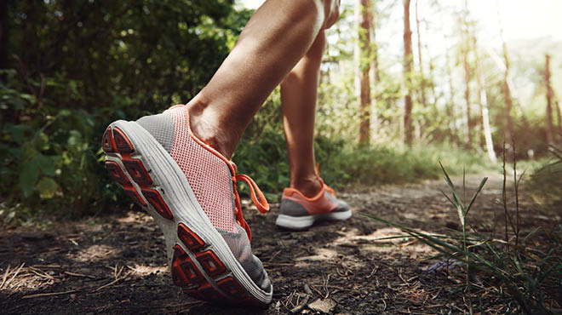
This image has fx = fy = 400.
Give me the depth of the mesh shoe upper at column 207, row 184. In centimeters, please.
Close to 45.0 cm.
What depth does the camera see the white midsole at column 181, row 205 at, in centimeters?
The camera is 42.0 cm from the white midsole at column 181, row 205.
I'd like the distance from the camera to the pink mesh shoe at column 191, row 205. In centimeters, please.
That's 42.6 cm.
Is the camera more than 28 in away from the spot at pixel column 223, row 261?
no
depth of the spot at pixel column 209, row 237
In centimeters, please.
That's 40.7 cm.
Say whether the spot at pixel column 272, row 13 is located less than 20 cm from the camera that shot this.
no
